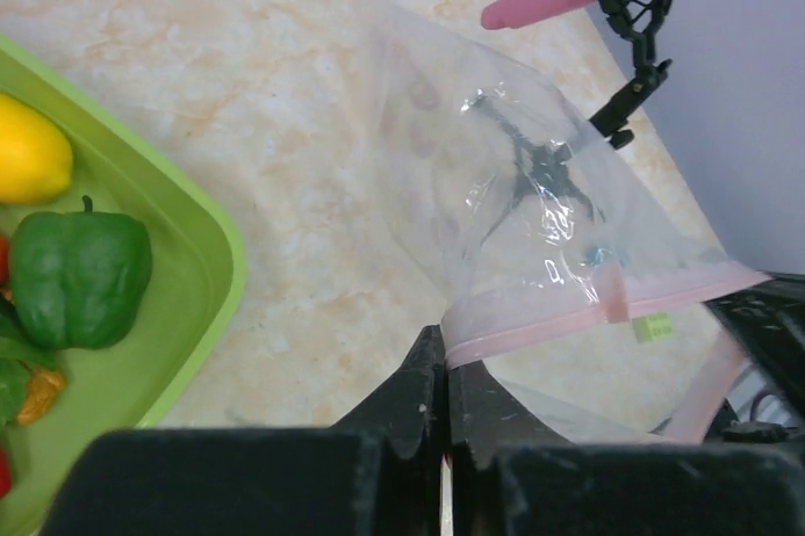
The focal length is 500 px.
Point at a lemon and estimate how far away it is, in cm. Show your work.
Location: (7, 147)
Edges: (8, 96), (8, 203)
Apparent span = 203 − 96 = 107 px
Real span ≈ 6.8 cm
Depth = focal length × real span / apparent span = 500 × 6.8 / 107 = 31.8 cm
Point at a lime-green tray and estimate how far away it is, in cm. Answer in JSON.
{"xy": [127, 379], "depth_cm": 34.7}
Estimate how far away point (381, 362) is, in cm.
42.8
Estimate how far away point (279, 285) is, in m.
0.41
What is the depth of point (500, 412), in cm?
8.5
